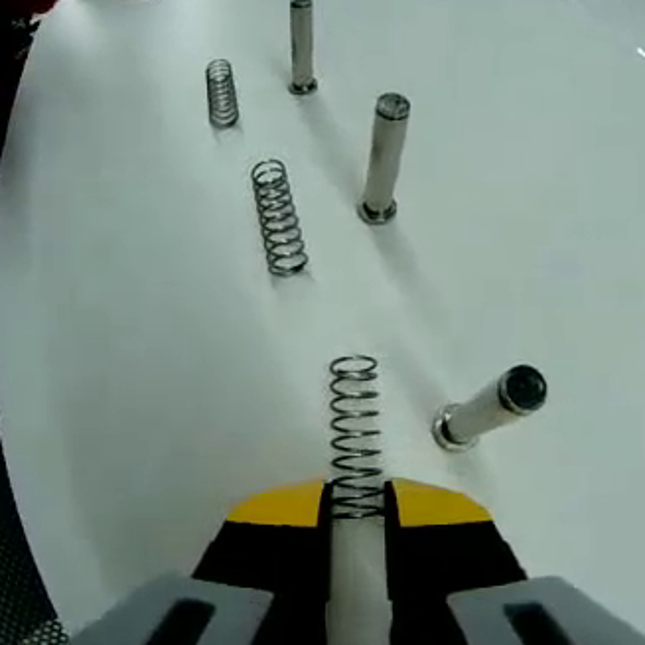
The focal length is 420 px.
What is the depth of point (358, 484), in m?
0.126
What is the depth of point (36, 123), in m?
0.202
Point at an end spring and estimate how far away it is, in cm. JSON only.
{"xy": [354, 429], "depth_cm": 13.5}
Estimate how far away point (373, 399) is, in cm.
14.0
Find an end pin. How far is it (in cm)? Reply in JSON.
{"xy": [490, 409], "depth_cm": 9.4}
